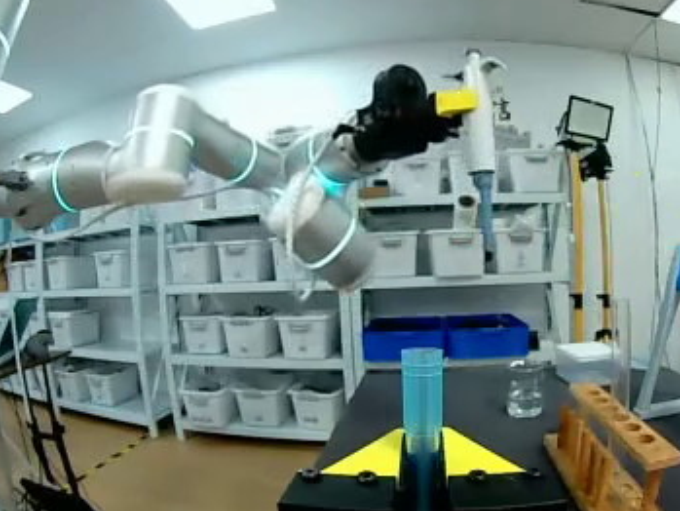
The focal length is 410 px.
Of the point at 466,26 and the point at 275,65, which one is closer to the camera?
the point at 466,26

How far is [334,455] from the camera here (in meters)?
0.510

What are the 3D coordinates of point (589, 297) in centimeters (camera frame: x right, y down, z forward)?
(155.5, 25.1, 223.6)

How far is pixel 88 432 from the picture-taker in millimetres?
2335

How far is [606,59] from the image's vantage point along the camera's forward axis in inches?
92.39

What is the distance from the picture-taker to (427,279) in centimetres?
203.4

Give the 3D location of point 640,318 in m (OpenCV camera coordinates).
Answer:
(1.986, 0.406, 2.195)

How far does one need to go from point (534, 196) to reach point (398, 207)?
0.737 m

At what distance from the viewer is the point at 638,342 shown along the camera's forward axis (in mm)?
2184

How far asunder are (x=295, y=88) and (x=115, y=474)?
2717 mm

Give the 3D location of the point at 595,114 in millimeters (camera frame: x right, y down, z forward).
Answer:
(1221, -737, 1670)

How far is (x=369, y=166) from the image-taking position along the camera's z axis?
551 mm

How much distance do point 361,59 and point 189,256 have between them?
1765 millimetres

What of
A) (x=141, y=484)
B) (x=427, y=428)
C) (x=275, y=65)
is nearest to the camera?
(x=427, y=428)

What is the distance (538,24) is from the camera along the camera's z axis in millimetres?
2237

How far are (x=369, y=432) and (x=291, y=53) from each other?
2.926m

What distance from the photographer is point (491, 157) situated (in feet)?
1.258

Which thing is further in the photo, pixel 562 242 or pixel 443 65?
pixel 443 65

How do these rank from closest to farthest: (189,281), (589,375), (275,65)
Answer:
(589,375), (189,281), (275,65)

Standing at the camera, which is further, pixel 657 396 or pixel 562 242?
pixel 562 242

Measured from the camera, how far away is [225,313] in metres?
2.754

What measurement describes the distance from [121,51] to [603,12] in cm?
336.9

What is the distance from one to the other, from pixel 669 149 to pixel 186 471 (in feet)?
12.395
